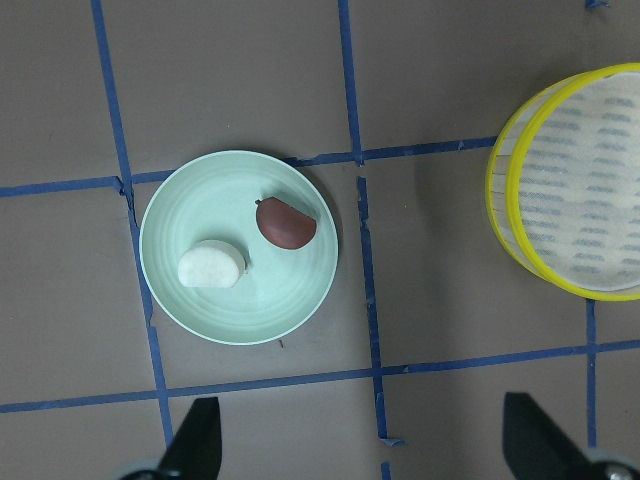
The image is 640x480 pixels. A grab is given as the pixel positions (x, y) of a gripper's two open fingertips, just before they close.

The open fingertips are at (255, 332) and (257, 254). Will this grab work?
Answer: No

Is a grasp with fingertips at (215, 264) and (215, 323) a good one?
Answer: No

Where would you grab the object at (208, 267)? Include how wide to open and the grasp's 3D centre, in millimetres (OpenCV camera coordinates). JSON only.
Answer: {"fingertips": [[214, 229], [216, 289]], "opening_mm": 65, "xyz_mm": [-112, 19, 485]}

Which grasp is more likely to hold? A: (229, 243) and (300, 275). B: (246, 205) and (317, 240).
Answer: B

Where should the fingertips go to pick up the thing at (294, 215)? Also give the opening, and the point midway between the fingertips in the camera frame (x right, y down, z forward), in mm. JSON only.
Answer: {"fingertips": [[267, 248], [297, 195]], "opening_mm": 63, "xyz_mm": [-41, -20, 477]}

